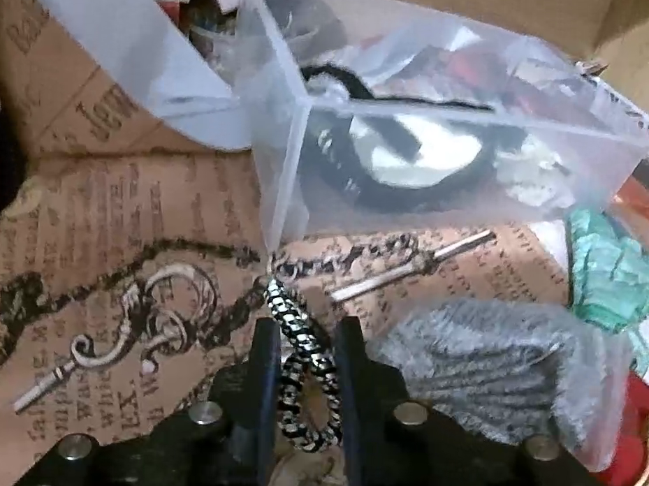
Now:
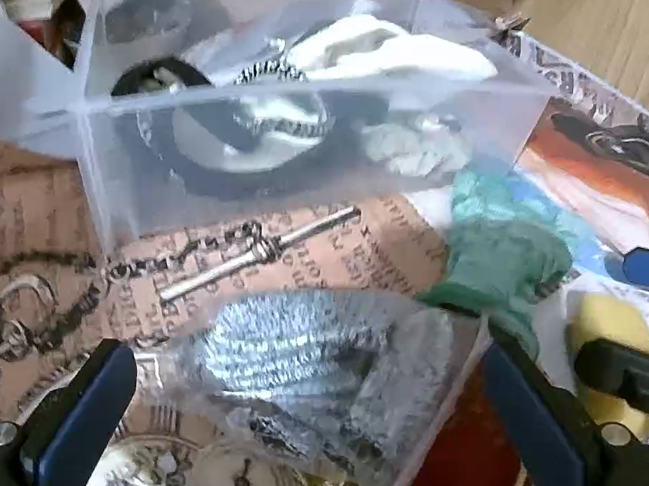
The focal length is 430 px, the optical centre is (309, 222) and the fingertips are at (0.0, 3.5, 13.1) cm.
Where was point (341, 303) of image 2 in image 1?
[531, 313]
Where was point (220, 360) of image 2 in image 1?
[421, 361]
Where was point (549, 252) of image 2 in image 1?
out of view
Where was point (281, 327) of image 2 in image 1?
[483, 332]
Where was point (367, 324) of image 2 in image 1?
[557, 332]
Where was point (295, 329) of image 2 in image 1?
[496, 333]
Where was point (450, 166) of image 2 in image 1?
[558, 202]
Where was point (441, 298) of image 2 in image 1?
[588, 316]
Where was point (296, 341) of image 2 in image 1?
[500, 344]
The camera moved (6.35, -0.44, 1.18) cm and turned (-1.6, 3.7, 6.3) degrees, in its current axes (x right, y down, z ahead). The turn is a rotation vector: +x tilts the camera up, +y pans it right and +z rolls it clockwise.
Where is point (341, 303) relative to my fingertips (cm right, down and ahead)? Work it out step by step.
Match in image 1: (531, 313)
Lens distortion: too large to triangulate
Estimated depth ~ 13.1 cm
Right of the camera = (x - centre x) * depth / focal length = (341 - 309) * 13.1 / 430 = 1.0 cm
Down from the camera = (y - centre y) * depth / focal length = (303 - 222) * 13.1 / 430 = 2.5 cm
From the fingertips = (right, down, depth) - fingertips = (1.0, 2.5, 13.1) - (0.0, 3.5, 13.1) = (1.0, -1.0, 0.0) cm
Would the fingertips close on that exact spot? yes
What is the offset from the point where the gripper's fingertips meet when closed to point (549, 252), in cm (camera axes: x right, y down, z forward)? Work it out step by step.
Match in image 1: out of view, so can't triangulate
Estimated depth ~ 17.8 cm
Right of the camera ~ 11.2 cm
Down from the camera ~ 1.4 cm
From the fingertips = (right, down, depth) - fingertips = (11.2, 1.4, 17.8) - (0.0, 3.5, 13.1) = (11.2, -2.1, 4.7) cm
Would the fingertips close on that exact spot? no
